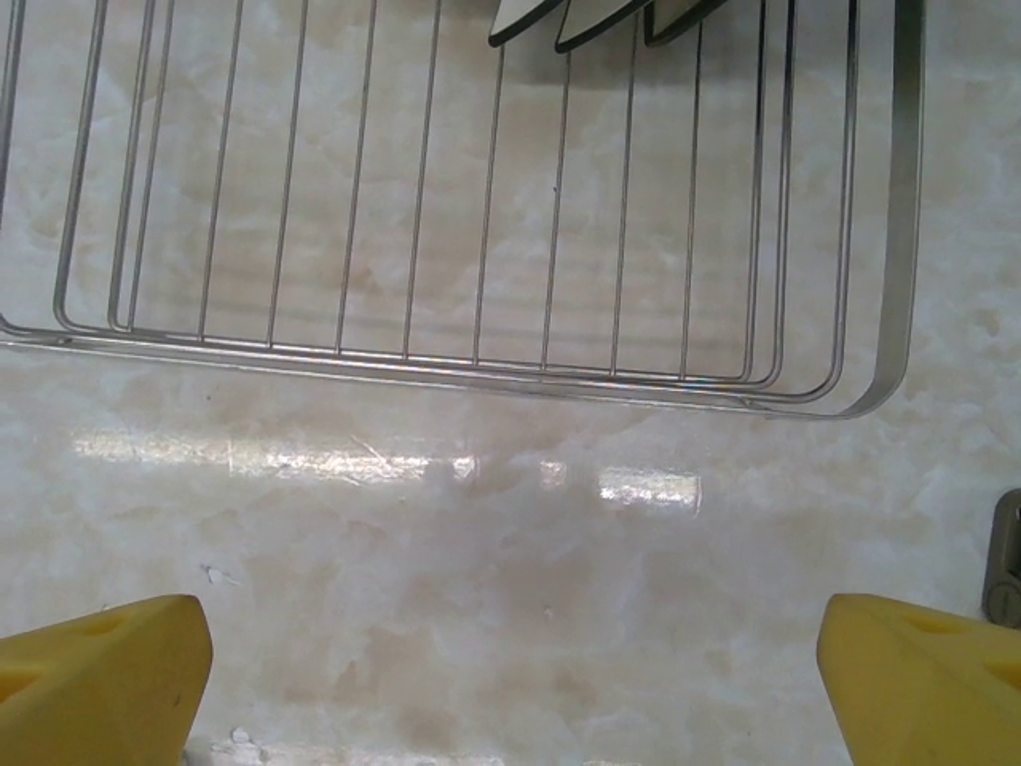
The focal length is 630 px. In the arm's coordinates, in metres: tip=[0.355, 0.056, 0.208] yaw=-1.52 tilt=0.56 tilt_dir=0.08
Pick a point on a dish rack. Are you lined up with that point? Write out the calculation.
Dish rack: pixel (345, 190)
Where the gripper would land: (519, 512)
Offset right in the image: about -0.083 m
Offset up in the image: about 0.152 m
Image right, in the arm's axes = (cos(yaw), sin(yaw)) = (cos(-1.52), sin(-1.52)) = (0.051, -0.999)
Image up, in the arm's axes = (-sin(yaw), cos(yaw)) = (0.999, 0.051)
Move = offset right * image right + offset up * image up = -0.083 * (0.051, -0.999) + 0.152 * (0.999, 0.051) = (0.148, 0.091) m
Target = tip + move = (0.355, 0.056) + (0.148, 0.091) = (0.503, 0.147) m
Length of the move = sqrt(0.148^2 + 0.091^2) = 0.174 m
Lined up (within 0.02 m)? 0.174 >= 0.02, so no
